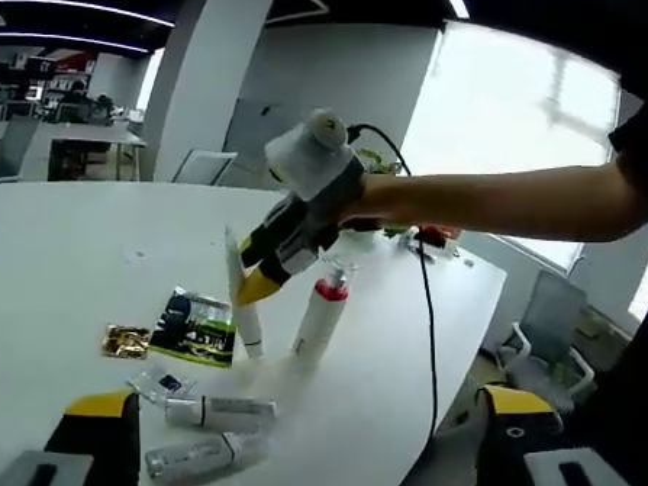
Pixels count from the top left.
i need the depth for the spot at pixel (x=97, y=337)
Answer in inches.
12.4 in
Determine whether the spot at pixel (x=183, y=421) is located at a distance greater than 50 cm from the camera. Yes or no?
No
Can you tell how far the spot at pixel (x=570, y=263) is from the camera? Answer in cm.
184.1 cm
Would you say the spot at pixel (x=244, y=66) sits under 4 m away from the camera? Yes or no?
Yes
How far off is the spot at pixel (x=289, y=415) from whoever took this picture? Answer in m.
0.329 m
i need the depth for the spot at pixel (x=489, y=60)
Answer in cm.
210.5 cm
